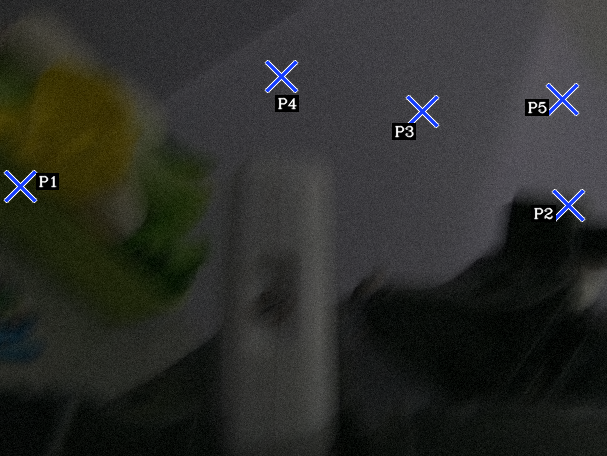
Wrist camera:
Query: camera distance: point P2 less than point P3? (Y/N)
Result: Y
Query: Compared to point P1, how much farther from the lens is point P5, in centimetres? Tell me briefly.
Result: Around 40.6 centimeters deeper.
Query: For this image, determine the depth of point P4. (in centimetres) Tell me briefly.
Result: Looks like 95.9 centimeters.
